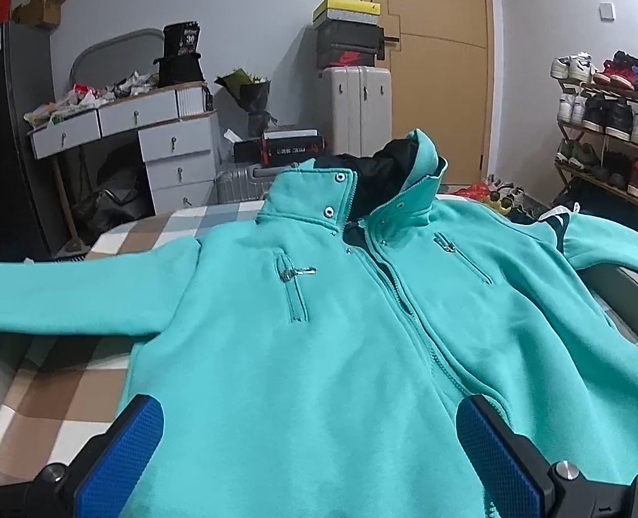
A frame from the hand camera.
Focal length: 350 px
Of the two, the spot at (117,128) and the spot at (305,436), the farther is the spot at (117,128).
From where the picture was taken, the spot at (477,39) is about 5.9 ft away.
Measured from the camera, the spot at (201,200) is 5.2 ft away.
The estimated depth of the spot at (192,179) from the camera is 5.1 ft.
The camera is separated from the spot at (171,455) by 0.5 ft.
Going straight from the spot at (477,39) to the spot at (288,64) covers 4.2 ft.
